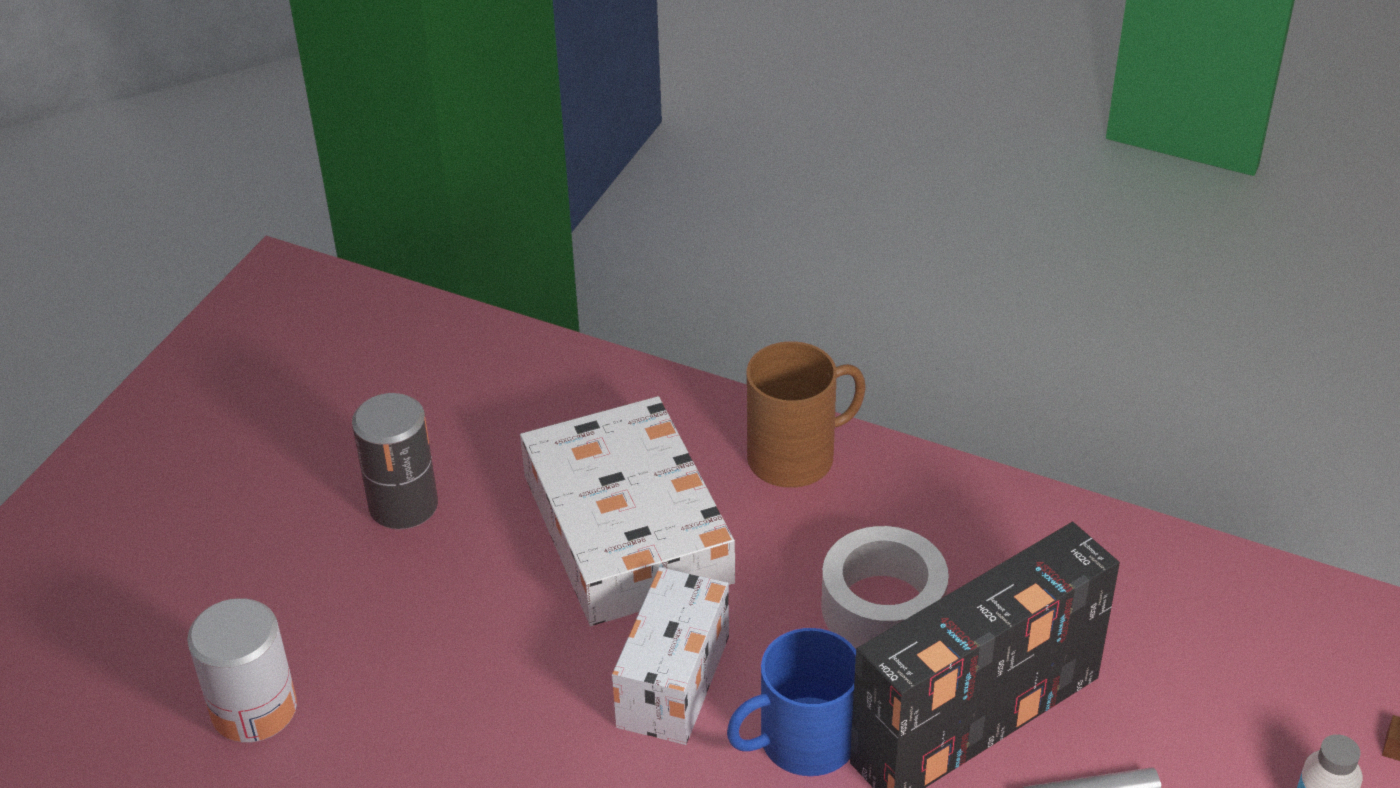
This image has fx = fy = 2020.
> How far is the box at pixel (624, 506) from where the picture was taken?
183 cm
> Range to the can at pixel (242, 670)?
166 cm
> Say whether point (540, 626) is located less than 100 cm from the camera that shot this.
nope
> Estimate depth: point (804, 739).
165 cm
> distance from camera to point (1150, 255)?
349 cm
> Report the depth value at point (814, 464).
192 cm
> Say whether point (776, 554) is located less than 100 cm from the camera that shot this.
nope
